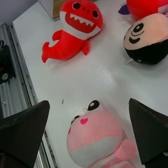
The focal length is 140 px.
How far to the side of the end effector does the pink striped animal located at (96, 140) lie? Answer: Right by 0.4 in.
